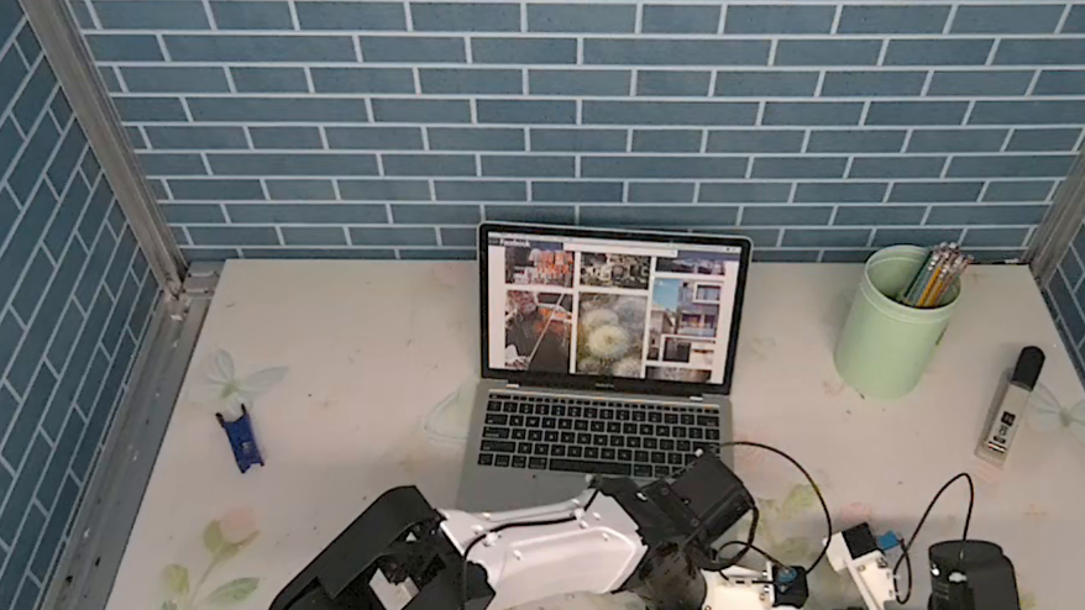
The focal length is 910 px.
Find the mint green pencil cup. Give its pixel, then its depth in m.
(887, 347), 1.055 m
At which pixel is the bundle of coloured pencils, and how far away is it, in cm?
(936, 280), 100.5 cm
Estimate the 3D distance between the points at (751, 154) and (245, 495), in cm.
72.0
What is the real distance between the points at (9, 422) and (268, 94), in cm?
45.0
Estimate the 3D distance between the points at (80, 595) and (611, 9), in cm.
84.0
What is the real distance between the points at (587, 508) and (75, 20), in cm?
79.6
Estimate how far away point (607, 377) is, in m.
1.083
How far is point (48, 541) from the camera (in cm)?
98.4
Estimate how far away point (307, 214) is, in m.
1.196
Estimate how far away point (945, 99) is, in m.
1.070
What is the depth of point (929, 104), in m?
1.074
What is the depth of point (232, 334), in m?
1.169
